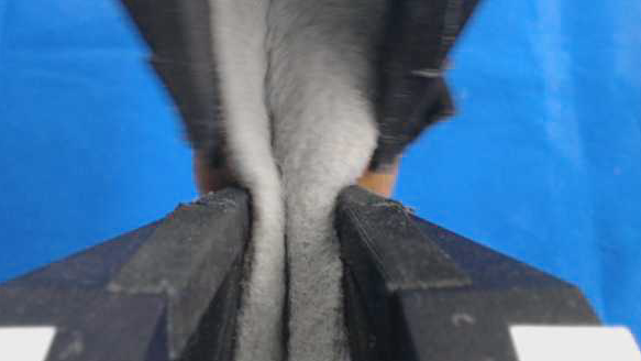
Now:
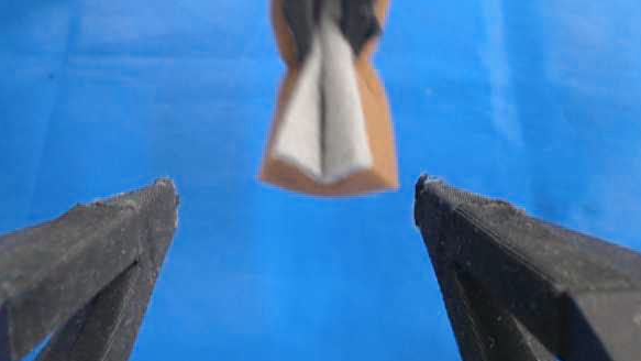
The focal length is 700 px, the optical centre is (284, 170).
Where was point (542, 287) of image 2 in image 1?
on the gripper
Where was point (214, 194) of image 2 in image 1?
hidden
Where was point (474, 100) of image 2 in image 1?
[522, 103]
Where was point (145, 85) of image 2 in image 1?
[105, 87]
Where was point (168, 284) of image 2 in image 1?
hidden
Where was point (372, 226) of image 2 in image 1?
hidden
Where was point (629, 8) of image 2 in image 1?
out of view
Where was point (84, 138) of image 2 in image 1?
[32, 162]
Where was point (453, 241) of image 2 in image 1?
on the gripper
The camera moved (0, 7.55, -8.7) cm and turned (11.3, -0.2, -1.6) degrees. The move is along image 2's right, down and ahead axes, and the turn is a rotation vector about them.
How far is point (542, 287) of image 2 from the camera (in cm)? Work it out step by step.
Same point in image 1: it moves with the camera, so can't triangulate
Depth by eye ≈ 9.5 cm
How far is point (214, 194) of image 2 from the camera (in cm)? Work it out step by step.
Same point in image 1: hidden, so can't triangulate
Depth by eye ≈ 38.7 cm
